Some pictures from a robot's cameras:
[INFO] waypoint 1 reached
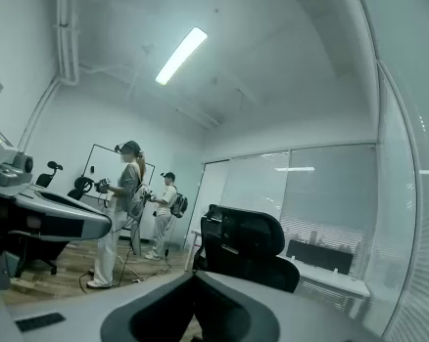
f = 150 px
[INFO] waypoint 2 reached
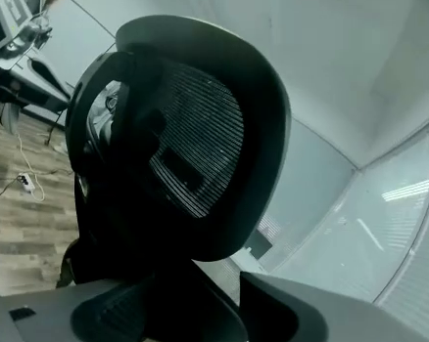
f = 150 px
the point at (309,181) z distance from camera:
1.64 m
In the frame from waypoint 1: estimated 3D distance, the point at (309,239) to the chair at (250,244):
1.68 m
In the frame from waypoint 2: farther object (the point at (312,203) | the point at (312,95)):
the point at (312,95)
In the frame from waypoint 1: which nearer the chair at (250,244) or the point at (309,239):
the chair at (250,244)
